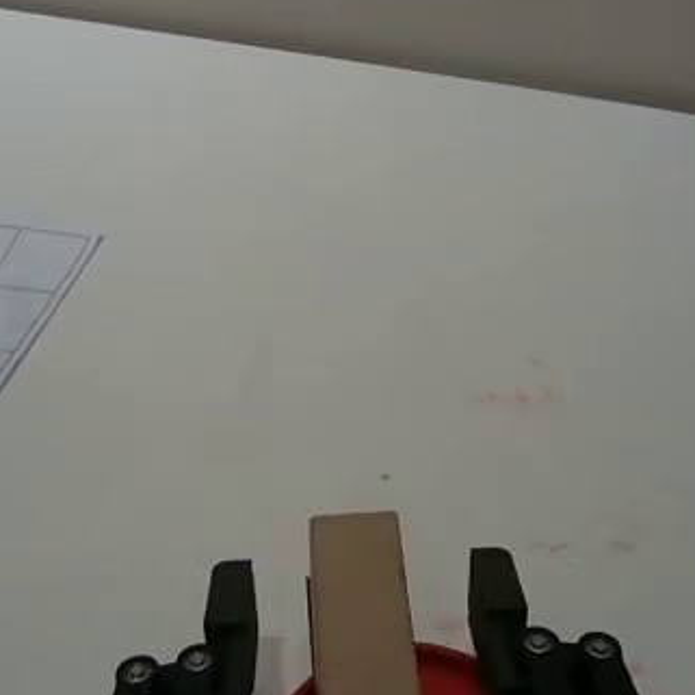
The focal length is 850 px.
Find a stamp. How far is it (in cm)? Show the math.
Location: (364, 631)
Edge pixels: (313, 644), (412, 632)
Apparent span = √((412 - 313)² + (644 - 632)²) = 100 px
Real span ≈ 1.8 cm
Depth = focal length × real span / apparent span = 850 × 1.8 / 100 = 15.3 cm
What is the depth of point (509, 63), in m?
0.38
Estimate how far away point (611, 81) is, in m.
0.37
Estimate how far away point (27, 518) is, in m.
0.22
